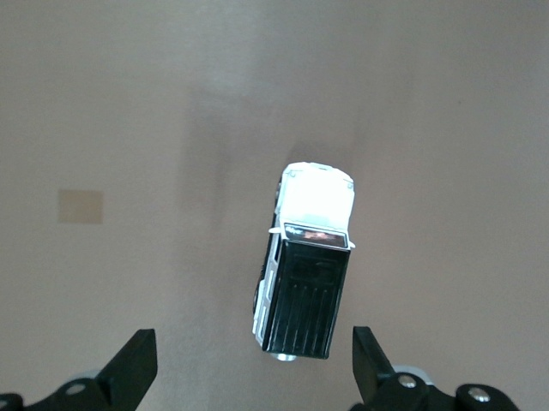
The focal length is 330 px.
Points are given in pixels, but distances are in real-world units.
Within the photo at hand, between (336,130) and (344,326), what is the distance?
0.15m

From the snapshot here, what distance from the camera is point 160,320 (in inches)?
9.50

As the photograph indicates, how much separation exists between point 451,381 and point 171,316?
0.23m

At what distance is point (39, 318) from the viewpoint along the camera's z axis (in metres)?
0.23

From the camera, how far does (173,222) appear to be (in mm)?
237

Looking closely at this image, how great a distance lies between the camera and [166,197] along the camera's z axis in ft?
0.77

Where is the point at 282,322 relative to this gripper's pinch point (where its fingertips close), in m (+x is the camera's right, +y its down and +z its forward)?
(0.014, 0.008, 0.040)

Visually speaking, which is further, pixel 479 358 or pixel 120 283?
pixel 479 358

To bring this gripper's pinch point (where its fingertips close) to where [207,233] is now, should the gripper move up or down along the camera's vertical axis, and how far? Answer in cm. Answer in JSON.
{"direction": "up", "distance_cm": 4.5}

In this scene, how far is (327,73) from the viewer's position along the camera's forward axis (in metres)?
0.24

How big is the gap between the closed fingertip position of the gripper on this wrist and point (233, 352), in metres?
0.10

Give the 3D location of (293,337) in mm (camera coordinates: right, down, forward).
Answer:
(10, 80, 206)

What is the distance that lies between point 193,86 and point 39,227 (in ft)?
0.47

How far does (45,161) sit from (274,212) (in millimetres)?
160

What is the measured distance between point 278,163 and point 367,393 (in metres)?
0.16

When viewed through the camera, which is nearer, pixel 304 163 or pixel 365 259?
pixel 304 163

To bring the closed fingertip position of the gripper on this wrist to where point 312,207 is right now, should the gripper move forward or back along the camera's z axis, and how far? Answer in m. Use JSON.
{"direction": "forward", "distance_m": 0.053}

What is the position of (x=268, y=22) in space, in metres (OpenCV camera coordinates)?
(-0.006, -0.132, 0.234)

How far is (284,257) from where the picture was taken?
7.91 inches

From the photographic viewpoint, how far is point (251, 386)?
9.95 inches

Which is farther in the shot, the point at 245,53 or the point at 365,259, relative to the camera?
the point at 365,259

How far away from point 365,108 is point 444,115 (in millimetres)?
63

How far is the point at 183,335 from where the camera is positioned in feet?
0.80

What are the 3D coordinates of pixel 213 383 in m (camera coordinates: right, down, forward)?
(-0.048, 0.131, 0.249)

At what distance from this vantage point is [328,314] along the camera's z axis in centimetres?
20.7
